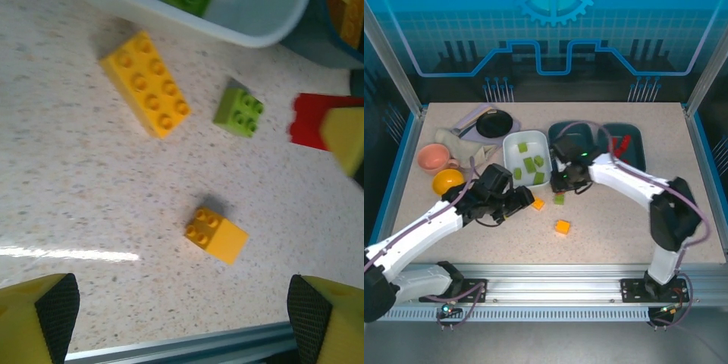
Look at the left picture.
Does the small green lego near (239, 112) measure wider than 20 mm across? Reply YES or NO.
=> YES.
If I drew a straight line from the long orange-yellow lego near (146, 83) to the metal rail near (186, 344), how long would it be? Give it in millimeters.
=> Approx. 257 mm.
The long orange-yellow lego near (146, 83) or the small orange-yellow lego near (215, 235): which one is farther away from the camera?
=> The small orange-yellow lego.
